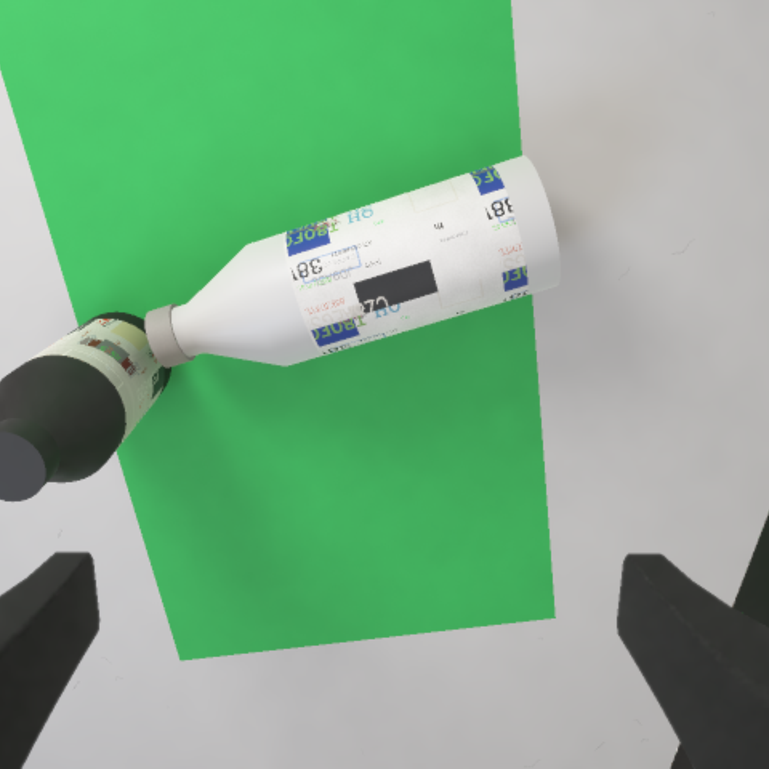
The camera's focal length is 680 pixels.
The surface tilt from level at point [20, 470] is 0°.
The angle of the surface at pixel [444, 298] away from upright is 59°.
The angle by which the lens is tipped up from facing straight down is 20°.
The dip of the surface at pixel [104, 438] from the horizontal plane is 60°.
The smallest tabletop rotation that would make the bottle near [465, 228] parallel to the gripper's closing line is 17°.
